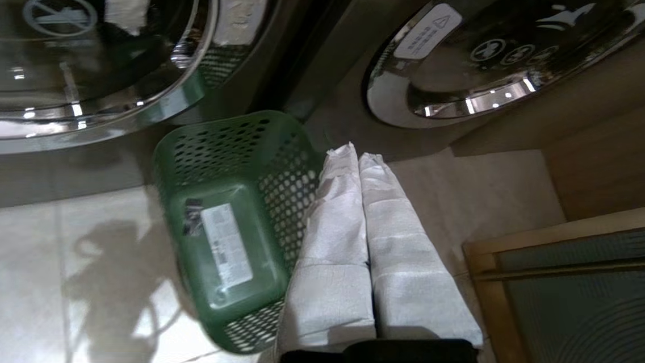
1. I'd like to know which is nearer the camera: point (338, 72) or the basket located at (216, 141).
Point (338, 72), by the look of it.
2. From the viewpoint of this shot, is point (431, 191) under 36 inches away?
no
3. Ranking point (294, 94) and point (109, 361) by distance from the camera, which comes out farther?
Point (109, 361), by depth.
4. Camera-to-point (507, 274) range in inches?
39.4 inches or so.
5. Guess how far point (6, 34) is from the lens. Report lengths in inches.
It's about 13.3 inches away.
6. Could you tell me how far apart point (145, 7) and the basket located at (216, 141) really are in inches?
roughly 13.8 inches
